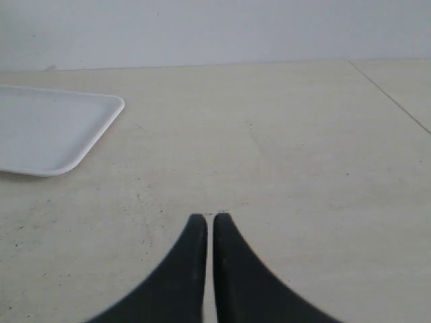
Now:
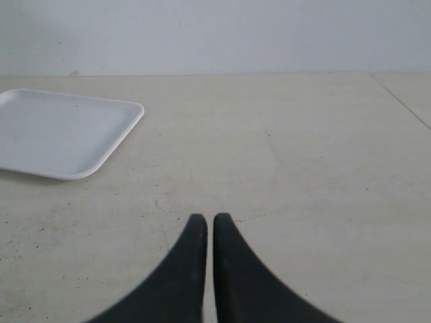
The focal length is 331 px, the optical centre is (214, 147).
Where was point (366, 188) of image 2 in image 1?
[346, 174]
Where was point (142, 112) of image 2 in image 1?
[122, 105]
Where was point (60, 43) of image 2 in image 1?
[34, 36]
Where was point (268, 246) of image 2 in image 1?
[251, 234]
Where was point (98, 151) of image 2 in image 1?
[78, 146]
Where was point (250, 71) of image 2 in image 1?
[231, 61]
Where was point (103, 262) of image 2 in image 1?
[85, 258]
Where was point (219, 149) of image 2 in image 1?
[201, 140]
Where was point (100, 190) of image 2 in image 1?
[80, 186]
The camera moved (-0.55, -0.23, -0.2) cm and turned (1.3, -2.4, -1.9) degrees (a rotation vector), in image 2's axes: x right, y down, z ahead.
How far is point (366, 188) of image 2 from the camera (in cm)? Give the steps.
In image 1: (346, 174)
Lens distortion: small
Without the rotation = (346, 174) rotated by (-1.3, 2.4, 1.9) degrees = (362, 187)
Parallax in x = 362 - 366 = -4 px, too small to triangulate
Depth by eye ≈ 38.2 cm
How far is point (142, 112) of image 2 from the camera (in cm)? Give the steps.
In image 1: (122, 105)
Lens distortion: small
Without the rotation = (122, 105) rotated by (-1.3, 2.4, 1.9) degrees = (138, 110)
Parallax in x = 138 - 142 = -4 px, too small to triangulate
Depth by eye ≈ 53.0 cm
